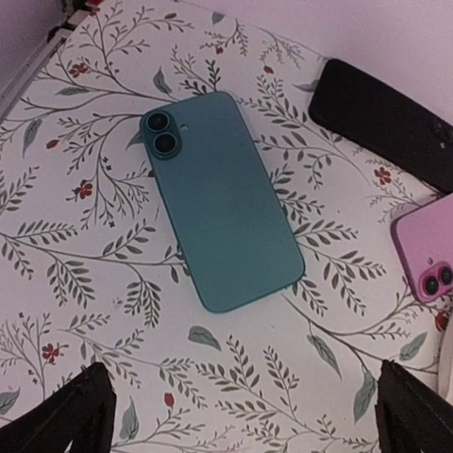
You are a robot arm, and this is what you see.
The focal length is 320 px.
How much does the wrist need to advance for the fingertips to be even with the pink phone at (452,237)? Round it. Answer in a sentence. -> The forward offset of the pink phone at (452,237) from the gripper's fingertips along the gripper's axis is 14 centimetres.
Is the closest approach of the TCP's axis to the black phone at (386,124) within 5 centimetres? Reply YES or NO. -> NO
In which lateral direction, left or right, does the pink phone at (452,237) sit relative to the gripper? Answer in a sentence. -> The lateral correction needed for the pink phone at (452,237) is to the right.
Tell me whether the jaws would still fall short of the black phone at (386,124) once pushed 39 centimetres along their axis. Reply YES or NO. -> NO
